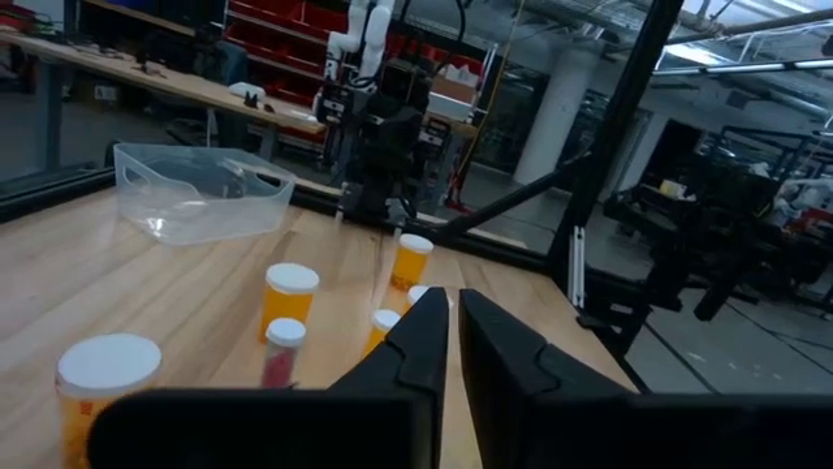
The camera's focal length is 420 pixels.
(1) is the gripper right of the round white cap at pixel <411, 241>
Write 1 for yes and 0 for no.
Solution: 1
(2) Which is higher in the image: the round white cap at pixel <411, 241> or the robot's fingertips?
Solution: The round white cap at pixel <411, 241>.
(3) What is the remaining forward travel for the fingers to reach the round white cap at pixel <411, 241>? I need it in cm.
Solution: 42.6 cm.
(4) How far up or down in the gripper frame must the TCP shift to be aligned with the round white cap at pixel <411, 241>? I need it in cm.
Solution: Down by 13.9 cm.
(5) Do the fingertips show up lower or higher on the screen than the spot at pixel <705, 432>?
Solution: Higher.
